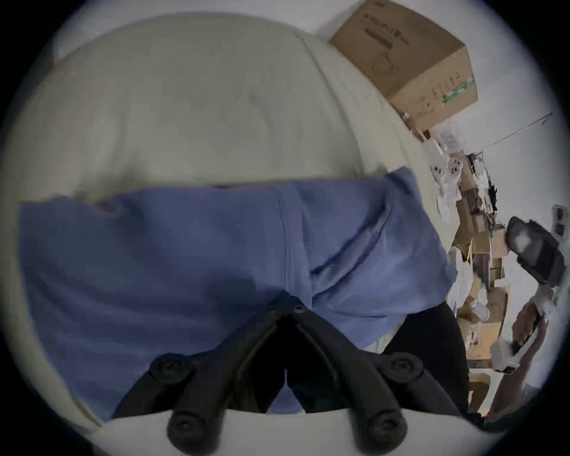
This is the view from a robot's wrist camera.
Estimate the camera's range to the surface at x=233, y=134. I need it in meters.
Somewhere near 0.120m.
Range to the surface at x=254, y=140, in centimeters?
That's 12.7cm.
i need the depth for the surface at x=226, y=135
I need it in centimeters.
Around 11.7cm.
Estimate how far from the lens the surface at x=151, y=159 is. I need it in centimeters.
I'd estimate 8.7cm.
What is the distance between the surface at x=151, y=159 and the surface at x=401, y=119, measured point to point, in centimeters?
It's about 72.7cm.
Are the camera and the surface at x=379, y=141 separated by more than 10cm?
Yes
